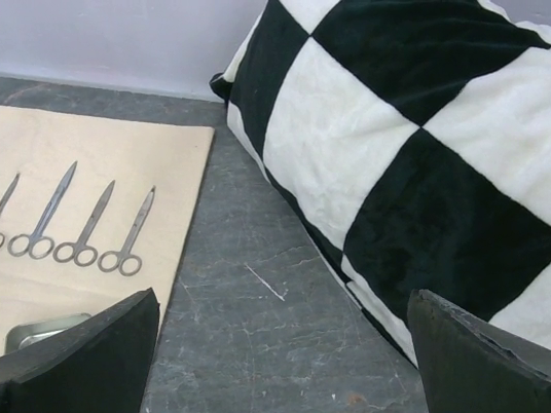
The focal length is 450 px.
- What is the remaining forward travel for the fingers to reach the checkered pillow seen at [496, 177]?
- 16.9 cm ahead.
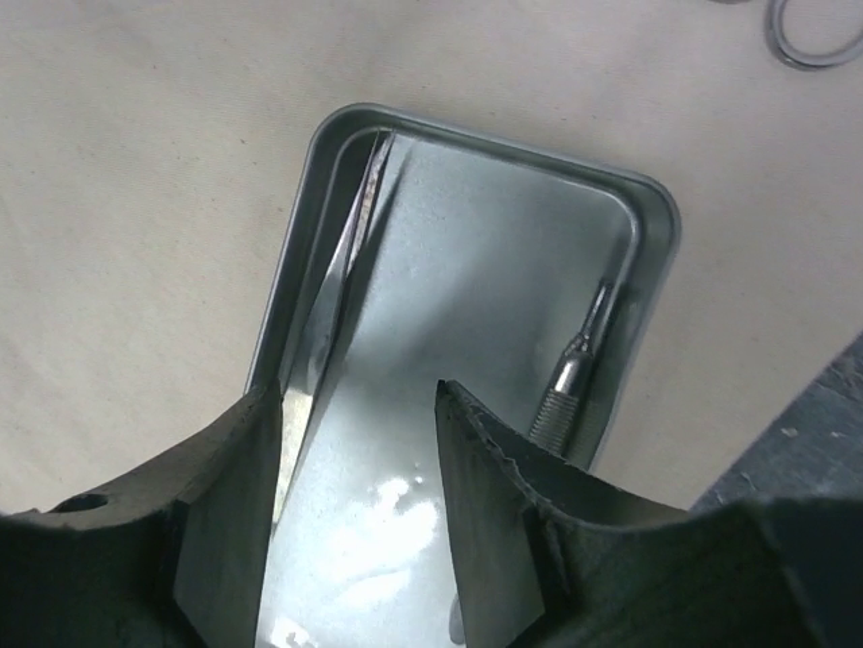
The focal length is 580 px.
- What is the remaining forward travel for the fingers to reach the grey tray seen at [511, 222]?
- 4.2 cm ahead.
